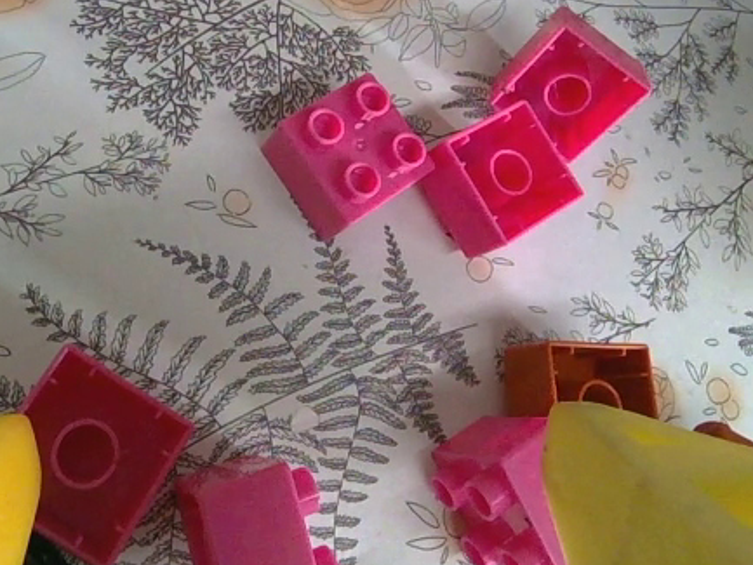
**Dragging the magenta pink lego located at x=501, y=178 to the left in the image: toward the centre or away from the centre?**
toward the centre

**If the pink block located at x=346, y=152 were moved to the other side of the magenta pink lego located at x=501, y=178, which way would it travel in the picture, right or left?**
right

